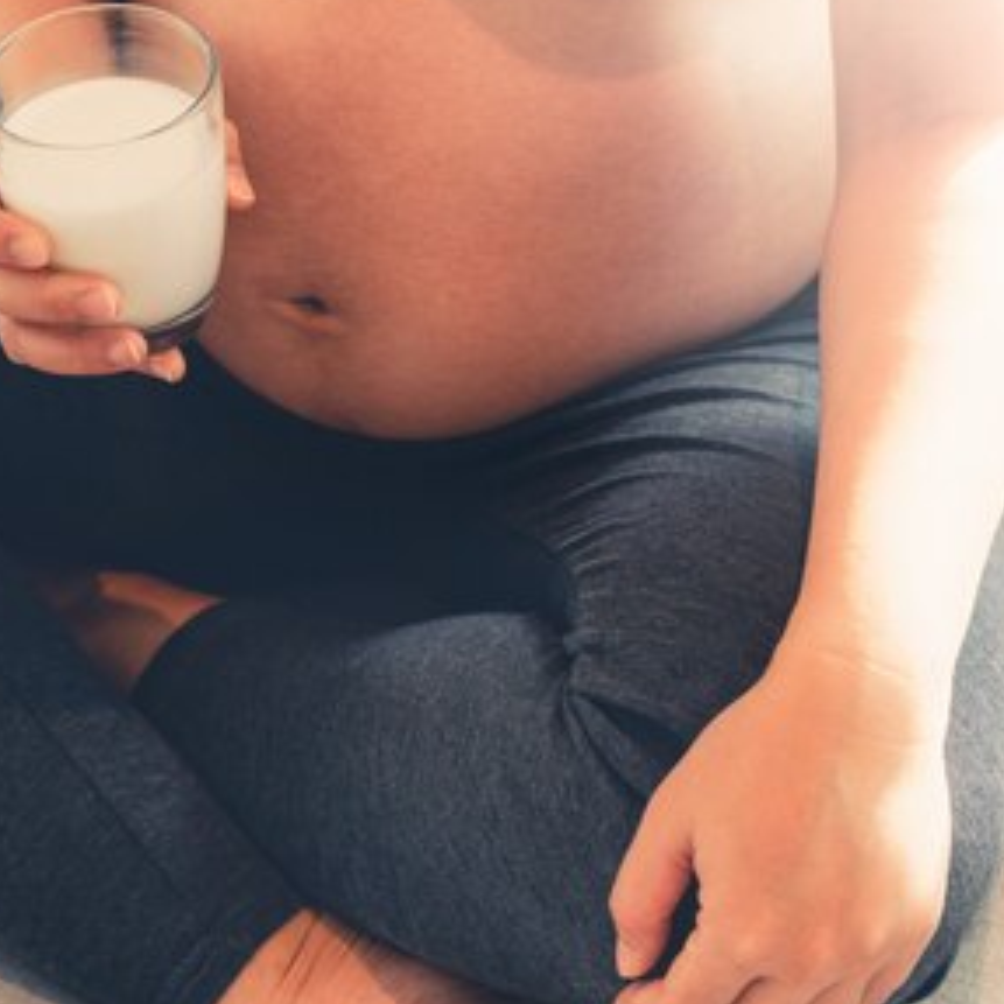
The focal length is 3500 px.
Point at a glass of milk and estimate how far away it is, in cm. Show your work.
Location: (113, 152)
Edge pixels: (57, 12), (190, 330)
Span in pixels = sqrt((190 - 57)**2 + (330 - 12)**2) = 345 px
Real span ~ 9.8 cm
Depth = focal length * real span / span in pixels = 3500 * 9.8 / 345 = 99.4 cm
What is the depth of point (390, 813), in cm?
103.1
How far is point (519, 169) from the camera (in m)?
1.067
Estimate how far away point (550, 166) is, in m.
1.067
